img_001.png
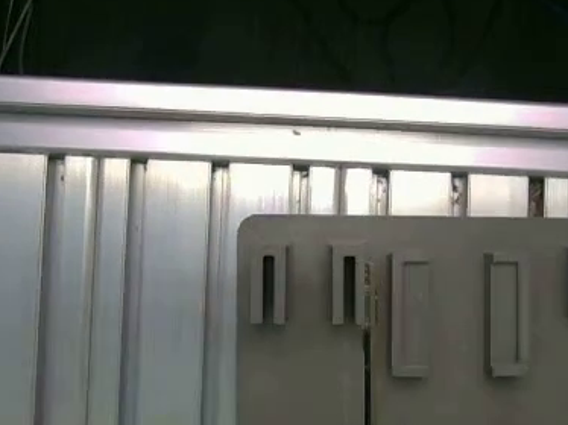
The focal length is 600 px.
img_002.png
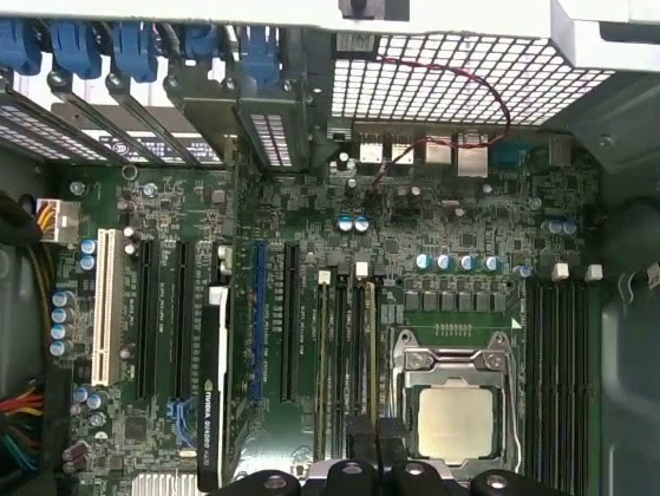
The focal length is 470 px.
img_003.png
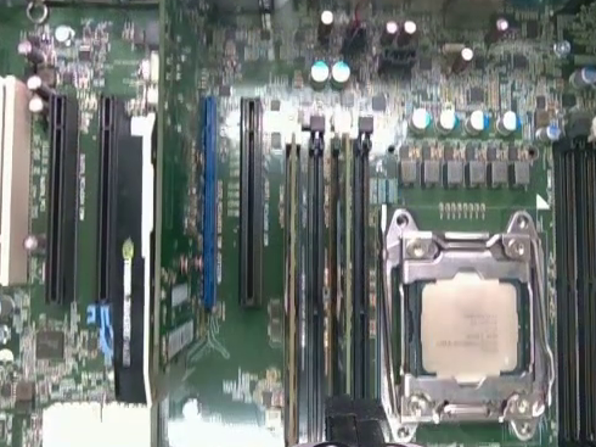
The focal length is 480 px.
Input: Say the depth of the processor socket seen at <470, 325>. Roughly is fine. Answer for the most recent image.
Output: 21 cm
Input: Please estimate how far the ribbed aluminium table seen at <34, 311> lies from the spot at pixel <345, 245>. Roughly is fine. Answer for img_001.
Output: 15 cm
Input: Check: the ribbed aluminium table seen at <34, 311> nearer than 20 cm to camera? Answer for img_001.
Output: nope
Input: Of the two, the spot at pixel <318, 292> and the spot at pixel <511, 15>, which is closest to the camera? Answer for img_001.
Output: the spot at pixel <318, 292>
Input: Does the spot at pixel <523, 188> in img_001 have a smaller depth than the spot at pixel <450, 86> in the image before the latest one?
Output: nope
